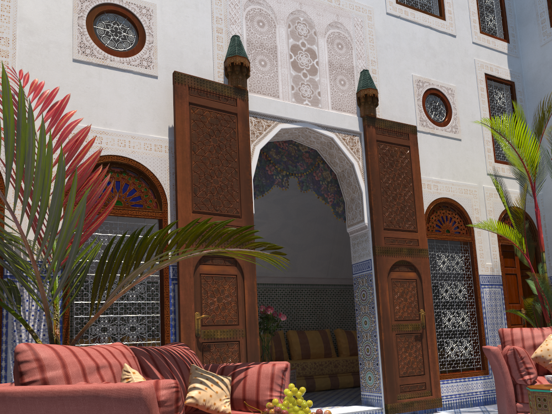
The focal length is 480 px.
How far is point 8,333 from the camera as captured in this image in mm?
2676

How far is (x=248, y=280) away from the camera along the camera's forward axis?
336cm

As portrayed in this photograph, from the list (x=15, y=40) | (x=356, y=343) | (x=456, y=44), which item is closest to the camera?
(x=15, y=40)

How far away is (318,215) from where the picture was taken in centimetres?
669

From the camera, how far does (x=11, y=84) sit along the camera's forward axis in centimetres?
309

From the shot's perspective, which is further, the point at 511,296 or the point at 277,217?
the point at 277,217

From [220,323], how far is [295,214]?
11.4 feet

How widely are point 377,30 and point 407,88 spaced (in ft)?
1.93

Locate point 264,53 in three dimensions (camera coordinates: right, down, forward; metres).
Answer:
(-0.09, -1.19, 4.04)

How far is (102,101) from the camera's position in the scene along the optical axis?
3.33 meters

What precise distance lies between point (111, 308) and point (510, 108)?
4854mm

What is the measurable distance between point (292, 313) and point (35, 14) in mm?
4171

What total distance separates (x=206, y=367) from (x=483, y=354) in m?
2.94

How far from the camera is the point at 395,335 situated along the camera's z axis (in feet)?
12.6

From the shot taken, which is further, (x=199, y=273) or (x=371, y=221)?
(x=371, y=221)

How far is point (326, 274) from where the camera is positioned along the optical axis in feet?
21.3

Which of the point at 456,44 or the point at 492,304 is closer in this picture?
the point at 492,304

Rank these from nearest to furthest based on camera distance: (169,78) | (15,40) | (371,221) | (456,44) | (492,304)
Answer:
(15,40)
(169,78)
(371,221)
(492,304)
(456,44)

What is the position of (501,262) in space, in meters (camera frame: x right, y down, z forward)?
(2.21, 0.54, 4.71)

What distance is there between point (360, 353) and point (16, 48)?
129 inches

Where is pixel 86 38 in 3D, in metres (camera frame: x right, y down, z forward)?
(-1.24, -1.09, 3.40)

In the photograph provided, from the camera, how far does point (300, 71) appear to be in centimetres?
416

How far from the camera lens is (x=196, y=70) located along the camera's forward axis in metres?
3.72
